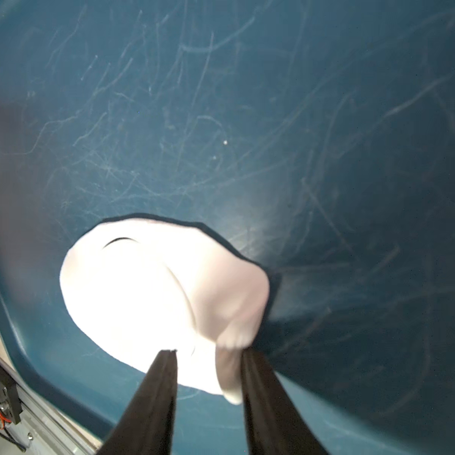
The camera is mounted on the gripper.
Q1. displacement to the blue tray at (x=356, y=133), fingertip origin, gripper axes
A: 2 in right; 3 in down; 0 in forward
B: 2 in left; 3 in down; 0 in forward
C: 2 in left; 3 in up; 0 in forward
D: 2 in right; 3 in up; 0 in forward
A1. D

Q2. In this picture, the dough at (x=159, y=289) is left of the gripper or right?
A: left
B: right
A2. A

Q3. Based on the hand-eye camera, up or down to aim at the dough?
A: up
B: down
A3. A

